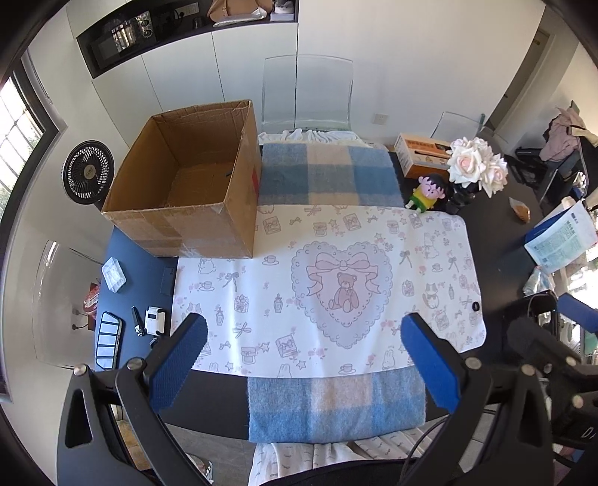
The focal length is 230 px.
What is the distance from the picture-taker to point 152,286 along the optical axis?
475mm

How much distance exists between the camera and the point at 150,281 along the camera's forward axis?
480 millimetres

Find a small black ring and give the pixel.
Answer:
[475,306]

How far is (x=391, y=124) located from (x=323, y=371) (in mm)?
1534

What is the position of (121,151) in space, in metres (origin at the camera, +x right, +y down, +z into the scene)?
(-1.334, -0.702, 1.172)

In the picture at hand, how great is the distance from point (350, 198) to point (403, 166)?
0.746 ft

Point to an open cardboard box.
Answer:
(179, 179)

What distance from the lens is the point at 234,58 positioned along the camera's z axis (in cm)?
85.4

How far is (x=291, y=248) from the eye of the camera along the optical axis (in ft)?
1.710

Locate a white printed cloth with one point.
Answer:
(329, 284)

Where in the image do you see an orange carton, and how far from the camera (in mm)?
(422, 153), 588 mm

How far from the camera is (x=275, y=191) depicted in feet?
1.900

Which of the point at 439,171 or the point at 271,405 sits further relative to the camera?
the point at 439,171

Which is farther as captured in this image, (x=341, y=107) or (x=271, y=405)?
(x=341, y=107)

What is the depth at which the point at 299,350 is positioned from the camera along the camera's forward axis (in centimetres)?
43.7

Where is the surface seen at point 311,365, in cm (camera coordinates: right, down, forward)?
(1.4, 24.0, 42.5)

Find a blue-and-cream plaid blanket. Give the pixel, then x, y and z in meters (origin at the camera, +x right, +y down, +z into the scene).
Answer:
[329, 171], at (0.069, -0.211, 0.613)

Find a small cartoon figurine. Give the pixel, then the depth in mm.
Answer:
(424, 193), 541 mm

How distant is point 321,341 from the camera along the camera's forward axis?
44.4 cm

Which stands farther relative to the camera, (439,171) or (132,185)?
(439,171)

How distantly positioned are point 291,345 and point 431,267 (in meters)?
0.389

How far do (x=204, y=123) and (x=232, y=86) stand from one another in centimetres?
83.6

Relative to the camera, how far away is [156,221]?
33.0 cm
